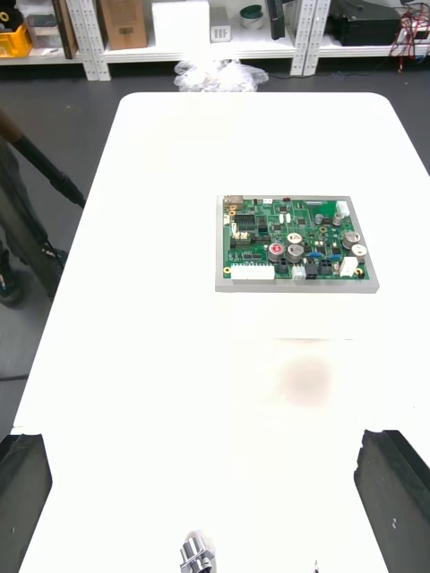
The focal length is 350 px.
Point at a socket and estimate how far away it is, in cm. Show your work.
Position in the image: (197, 551)
Opposite edges: (181, 554), (213, 554)
Span in the image = 213 - 181 = 32 px
Real span ~ 3.6 cm
Distance from the camera = focal length * real span / span in the image = 350 * 3.6 / 32 = 39.4 cm
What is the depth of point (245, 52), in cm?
236.4
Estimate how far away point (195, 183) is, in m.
0.76
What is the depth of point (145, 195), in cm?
74.1
